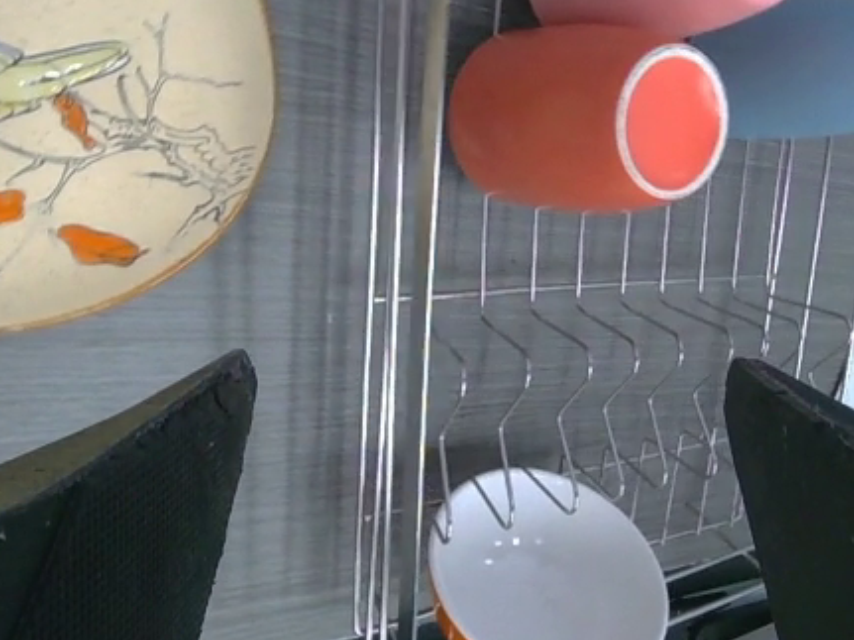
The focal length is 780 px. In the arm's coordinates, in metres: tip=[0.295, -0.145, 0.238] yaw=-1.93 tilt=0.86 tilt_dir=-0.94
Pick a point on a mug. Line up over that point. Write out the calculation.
Mug: pixel (585, 119)
Where the gripper would land: (219, 234)
Error right in the picture ≈ 0.104 m
Error up in the picture ≈ 0.048 m
Picture right, in the arm's axes = (cos(yaw), sin(yaw)) = (cos(-1.93), sin(-1.93)) = (-0.352, -0.936)
Picture up, in the arm's axes = (-sin(yaw), cos(yaw)) = (0.936, -0.352)
Move = error right × picture right + error up × picture up = 0.104 × (-0.352, -0.936) + 0.048 × (0.936, -0.352) = (0.008, -0.114) m
New position = tip + move = (0.295, -0.145) + (0.008, -0.114) = (0.303, -0.259) m
Distance to move = √(0.008² + (-0.114)²) = 0.114 m
Lined up before moving (within 0.02 m)? 0.114 ≥ 0.02, so no
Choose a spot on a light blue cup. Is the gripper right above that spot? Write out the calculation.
Light blue cup: pixel (823, 66)
Where the gripper would land: (219, 234)
Error right in the picture ≈ 0.247 m
Error up in the picture ≈ 0.073 m
Picture right, in the arm's axes = (cos(yaw), sin(yaw)) = (cos(-1.93), sin(-1.93)) = (-0.352, -0.936)
Picture up, in the arm's axes = (-sin(yaw), cos(yaw)) = (0.936, -0.352)
Move = error right × picture right + error up × picture up = 0.247 × (-0.352, -0.936) + 0.073 × (0.936, -0.352) = (-0.019, -0.257) m
New position = tip + move = (0.295, -0.145) + (-0.019, -0.257) = (0.276, -0.402) m
Distance to move = √((-0.019)² + (-0.257)²) = 0.258 m
Lined up (within 0.02 m)? 0.258 ≥ 0.02, so no
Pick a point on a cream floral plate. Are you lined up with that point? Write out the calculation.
Cream floral plate: pixel (80, 80)
Where the gripper would land: (219, 234)
Error right in the picture ≈ -0.048 m
Error up in the picture ≈ 0.063 m
Picture right, in the arm's axes = (cos(yaw), sin(yaw)) = (cos(-1.93), sin(-1.93)) = (-0.352, -0.936)
Picture up, in the arm's axes = (-sin(yaw), cos(yaw)) = (0.936, -0.352)
Move = error right × picture right + error up × picture up = -0.048 × (-0.352, -0.936) + 0.063 × (0.936, -0.352) = (0.076, 0.023) m
New position = tip + move = (0.295, -0.145) + (0.076, 0.023) = (0.371, -0.122) m
Distance to move = √(0.076² + 0.023²) = 0.079 m
Lined up (within 0.02 m)? 0.079 ≥ 0.02, so no
